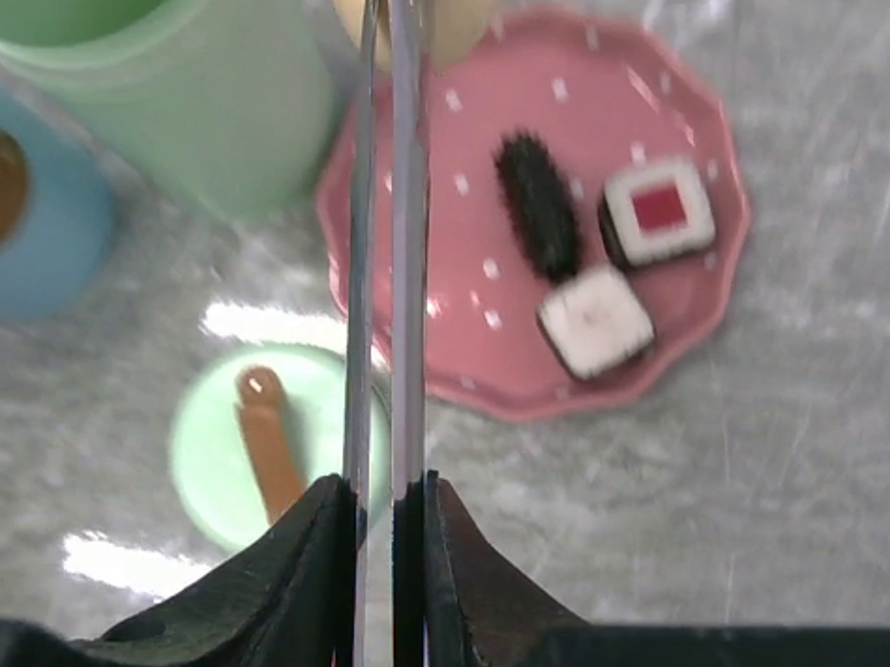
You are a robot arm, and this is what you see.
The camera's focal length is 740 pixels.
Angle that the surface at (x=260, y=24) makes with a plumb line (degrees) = 3
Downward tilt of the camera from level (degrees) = 79
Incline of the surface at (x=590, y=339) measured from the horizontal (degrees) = 2
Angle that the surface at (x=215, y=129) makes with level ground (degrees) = 89
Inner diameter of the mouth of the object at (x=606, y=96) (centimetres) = 18
